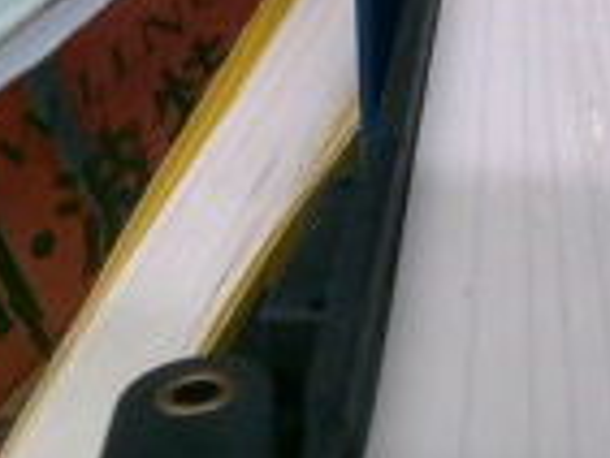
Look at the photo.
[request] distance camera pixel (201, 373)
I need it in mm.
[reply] 71mm
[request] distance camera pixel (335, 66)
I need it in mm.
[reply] 169mm
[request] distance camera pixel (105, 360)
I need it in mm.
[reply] 114mm
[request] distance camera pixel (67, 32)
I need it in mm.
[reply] 156mm
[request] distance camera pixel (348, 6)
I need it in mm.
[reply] 181mm
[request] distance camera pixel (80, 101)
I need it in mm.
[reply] 165mm
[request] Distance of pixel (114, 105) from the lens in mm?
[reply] 171mm
